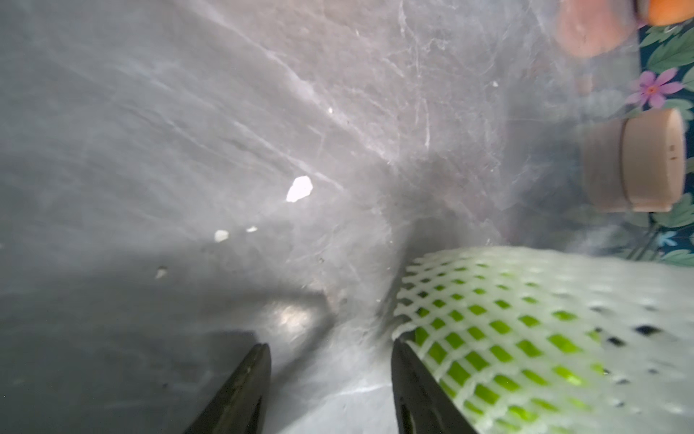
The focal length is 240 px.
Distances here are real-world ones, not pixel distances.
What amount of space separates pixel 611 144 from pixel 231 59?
1.568ft

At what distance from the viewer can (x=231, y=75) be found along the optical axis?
92 millimetres

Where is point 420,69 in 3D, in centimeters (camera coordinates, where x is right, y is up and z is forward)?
(5.0, 8.2, 14.3)

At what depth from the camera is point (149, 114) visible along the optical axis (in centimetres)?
8.0

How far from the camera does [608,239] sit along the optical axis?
12.58 inches

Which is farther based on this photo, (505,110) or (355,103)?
(505,110)

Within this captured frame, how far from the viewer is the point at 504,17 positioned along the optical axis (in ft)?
0.625

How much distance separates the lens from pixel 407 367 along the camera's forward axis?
0.083 meters

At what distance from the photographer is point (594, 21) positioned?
294 mm

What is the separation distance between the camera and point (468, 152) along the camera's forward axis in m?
0.166

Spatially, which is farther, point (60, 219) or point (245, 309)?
point (245, 309)

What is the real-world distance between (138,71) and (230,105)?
2.8 cm

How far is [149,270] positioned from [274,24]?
10.0 centimetres

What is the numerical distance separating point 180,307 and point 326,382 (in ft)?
0.229

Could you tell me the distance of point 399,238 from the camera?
5.27 inches

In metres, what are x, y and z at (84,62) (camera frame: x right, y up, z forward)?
(-0.075, 0.044, 0.072)

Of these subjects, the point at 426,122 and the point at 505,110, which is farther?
the point at 505,110

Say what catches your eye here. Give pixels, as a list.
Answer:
- round beige clock [638, 161]
